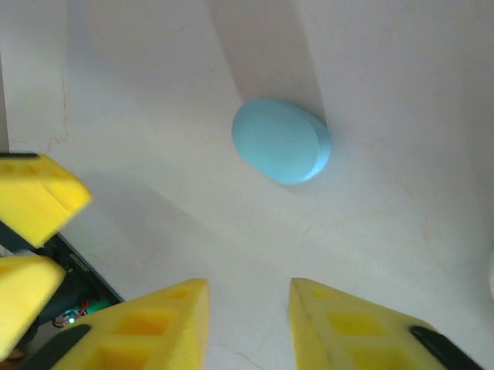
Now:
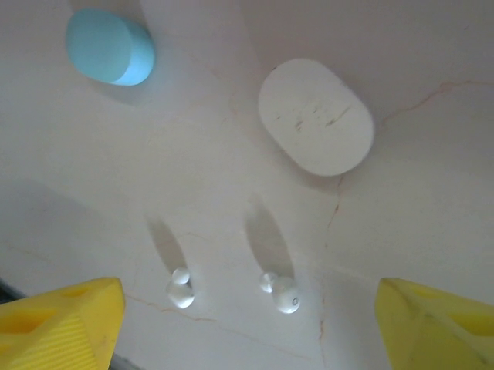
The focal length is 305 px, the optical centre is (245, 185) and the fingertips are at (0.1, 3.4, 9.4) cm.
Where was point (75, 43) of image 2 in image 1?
[241, 135]
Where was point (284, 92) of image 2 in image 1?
out of view
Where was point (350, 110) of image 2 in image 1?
out of view
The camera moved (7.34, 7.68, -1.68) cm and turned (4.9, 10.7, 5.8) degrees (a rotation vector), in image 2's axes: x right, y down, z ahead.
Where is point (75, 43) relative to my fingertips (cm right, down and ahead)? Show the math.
In image 1: (241, 135)
Lens distortion: small
With the camera's turn undone = (241, 135) rotated by (-4.9, -10.7, -5.8) degrees = (180, 164)
Parallax in y = 164 - 43 = 121 px
Pixels from centre = 164 - 185 = -21 px
Depth = (focal length * move down - pixels from centre * move ahead) / parallax = (305 * 7.68 - (-21) * (-1.68)) / 121 = (2342.4 - 35.28) / 121 = 2307.12 / 121 = 19.1 cm
Right of the camera: about -10.9 cm
Down from the camera: about -9.0 cm
Offset = (right, down, depth) - fingertips = (-10.9, -9.0, 19.1) - (0.1, 3.4, 9.4) = (-11.0, -12.4, 9.7) cm
If I closed now, would that point be between the fingertips? no
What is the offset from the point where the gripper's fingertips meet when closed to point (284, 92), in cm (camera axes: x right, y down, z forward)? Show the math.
In image 1: out of view, so can't triangulate
Estimated depth: about 14.1 cm
Right of the camera = (x - centre x) * depth / focal length = (284 - 245) * 14.1 / 305 = 1.8 cm
Down from the camera = (y - centre y) * depth / focal length = (92 - 185) * 14.1 / 305 = -4.3 cm
Offset = (right, down, depth) - fingertips = (1.8, -4.3, 14.1) - (0.1, 3.4, 9.4) = (1.7, -7.7, 4.7) cm
If I closed now, would that point be between the fingertips? no
